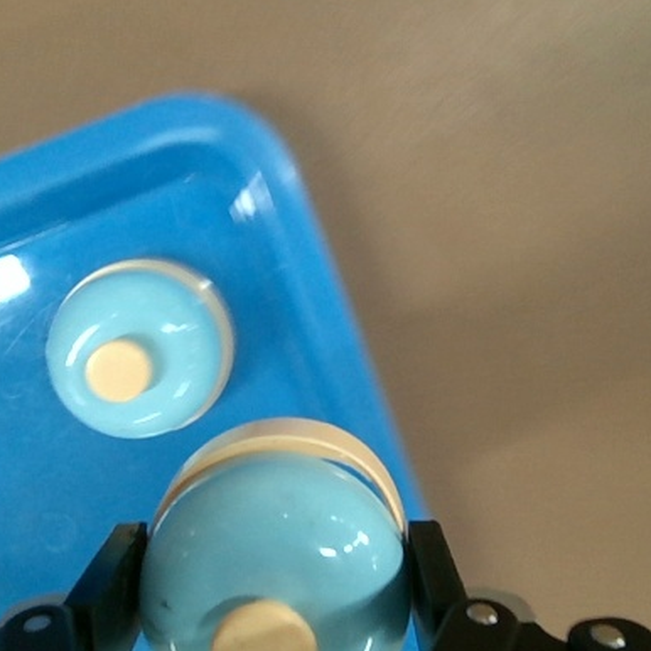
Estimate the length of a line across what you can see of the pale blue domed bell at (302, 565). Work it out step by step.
True size ≈ 5.3 cm
Opposite edges: (144, 565), (408, 565)
Size in the image = 408 − 144 = 264 px
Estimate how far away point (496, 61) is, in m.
0.234
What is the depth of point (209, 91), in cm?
23.3
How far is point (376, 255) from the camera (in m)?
0.243
